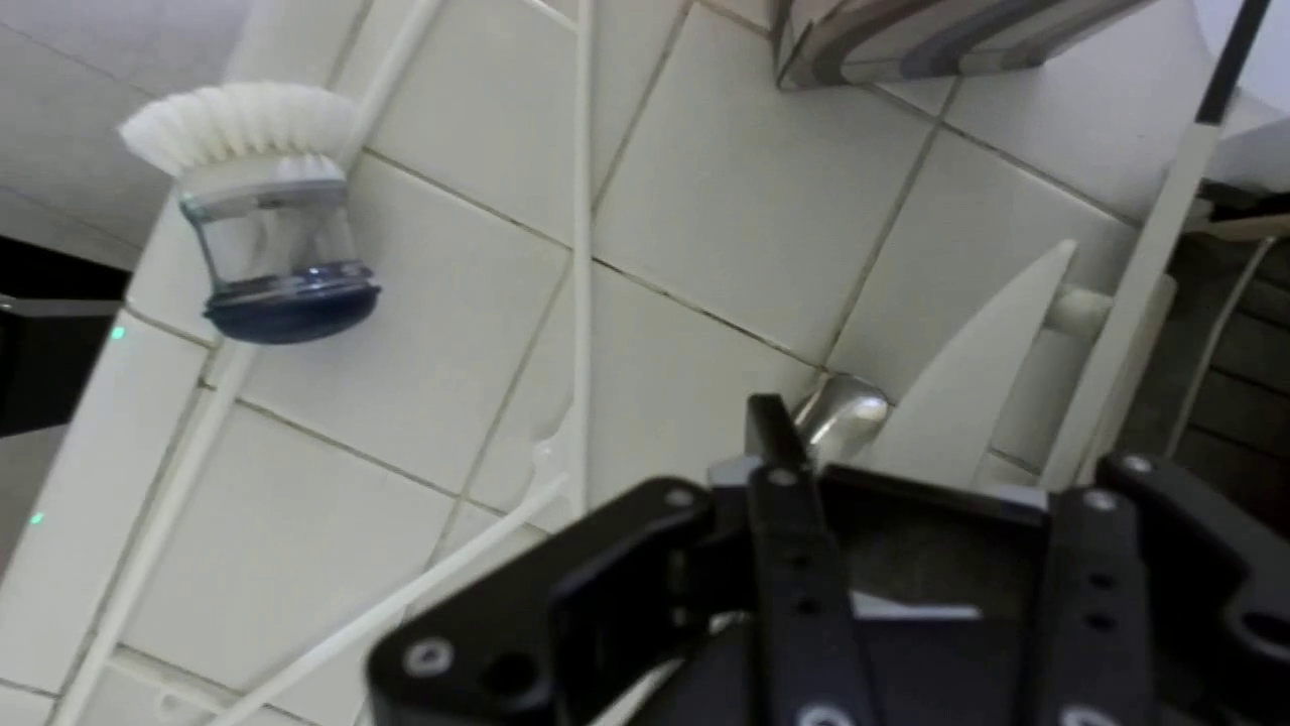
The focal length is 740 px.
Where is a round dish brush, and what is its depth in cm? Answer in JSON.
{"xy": [244, 139], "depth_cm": 23.3}
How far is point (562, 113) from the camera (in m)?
0.293
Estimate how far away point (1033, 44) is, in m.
0.271
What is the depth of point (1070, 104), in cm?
30.9
